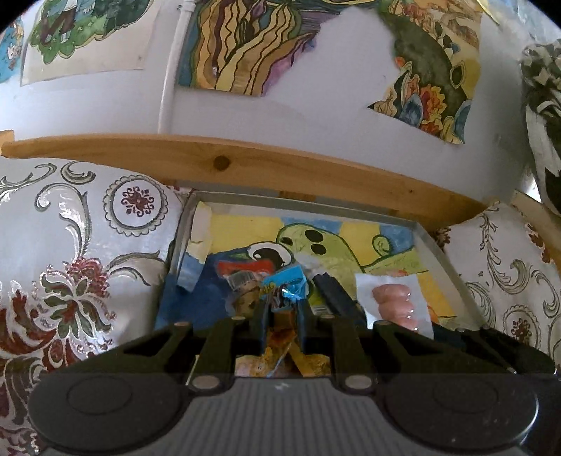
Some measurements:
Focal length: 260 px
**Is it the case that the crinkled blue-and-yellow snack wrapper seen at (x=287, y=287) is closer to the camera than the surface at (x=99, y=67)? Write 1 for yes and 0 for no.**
1

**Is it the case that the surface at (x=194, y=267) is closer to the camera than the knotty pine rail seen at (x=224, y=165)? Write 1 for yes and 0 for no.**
1

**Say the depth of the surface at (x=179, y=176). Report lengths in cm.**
29.4

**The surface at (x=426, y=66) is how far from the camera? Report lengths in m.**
0.325

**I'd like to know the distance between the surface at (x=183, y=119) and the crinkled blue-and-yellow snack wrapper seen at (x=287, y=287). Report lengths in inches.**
11.6

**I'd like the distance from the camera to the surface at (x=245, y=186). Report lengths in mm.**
321

